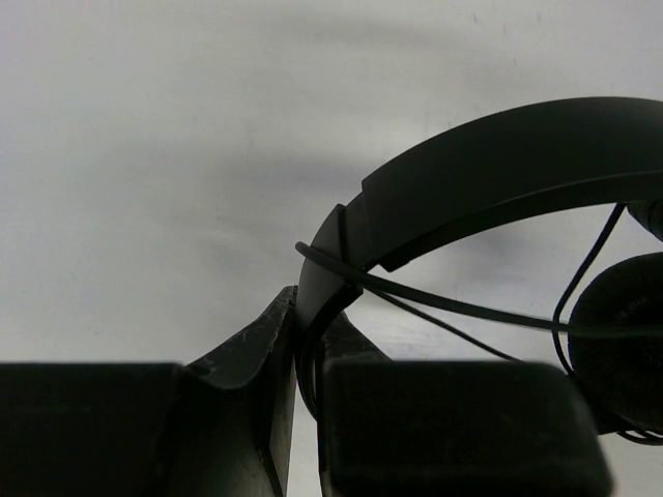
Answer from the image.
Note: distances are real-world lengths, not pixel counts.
Between point x=274, y=32 and point x=117, y=71, the distance is one hundred one millimetres.
The segment joining point x=167, y=287 and point x=240, y=74 has a length of one hundred forty-five millimetres.
From the lens, point x=204, y=317 is about two hundred seventy-five millimetres away.
In the real scene, point x=553, y=48 and point x=204, y=317 are separated by two hundred seventy-one millimetres, point to point.
